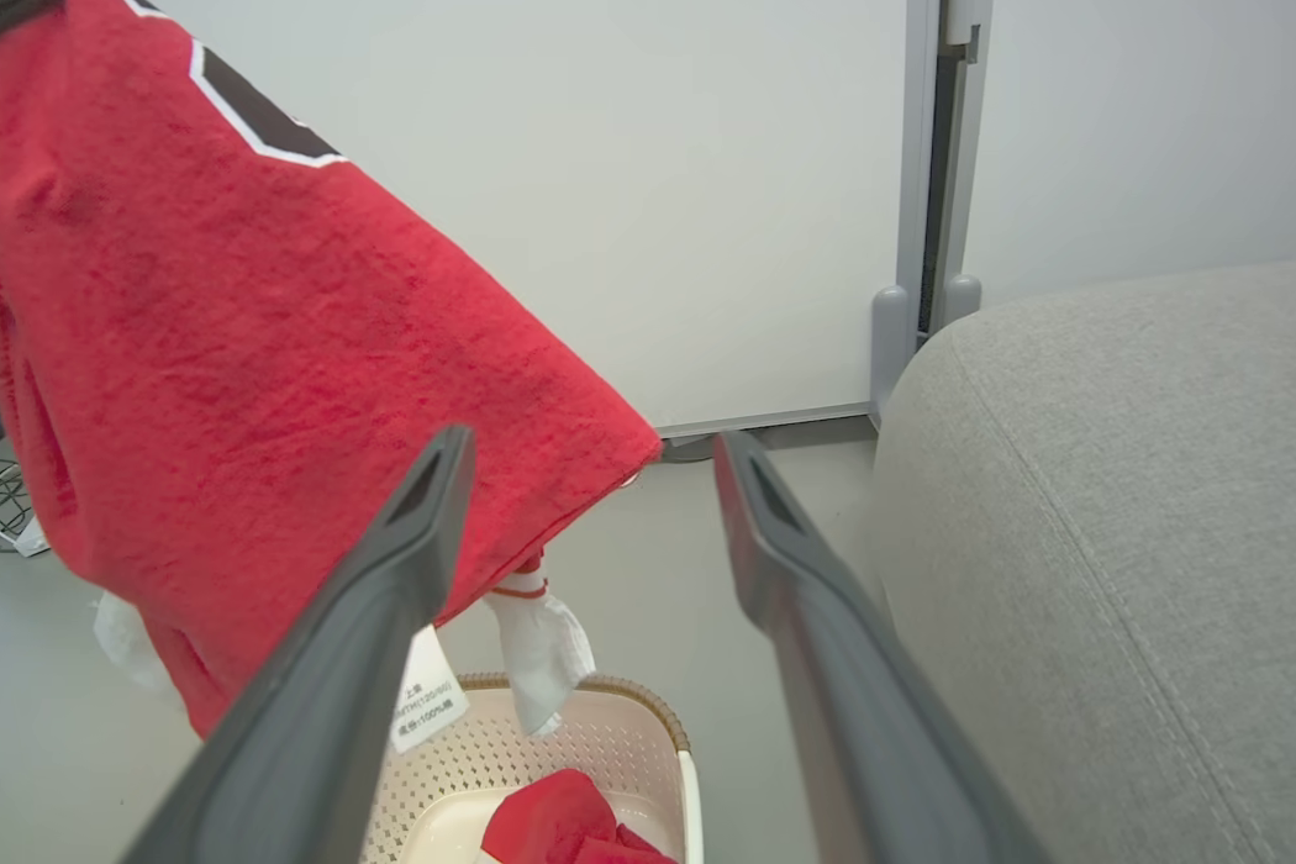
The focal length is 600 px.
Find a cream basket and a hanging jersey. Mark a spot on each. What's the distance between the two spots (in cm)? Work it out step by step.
Cream basket: at (628, 739), depth ≈ 47.0 cm
Hanging jersey: at (222, 346), depth ≈ 14.4 cm
Gap in the image plane ≈ 29.7 cm
Depth gap = 47.0 - 14.4 = 32.6 cm
Total distance = √(gap in the image plane² + depth gap²) = √(29.7² + 32.6²) = 44.1 cm
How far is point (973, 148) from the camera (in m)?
0.61
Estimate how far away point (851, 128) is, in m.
0.61
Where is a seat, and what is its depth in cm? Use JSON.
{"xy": [1147, 530], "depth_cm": 25.0}
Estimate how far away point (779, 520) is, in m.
0.08
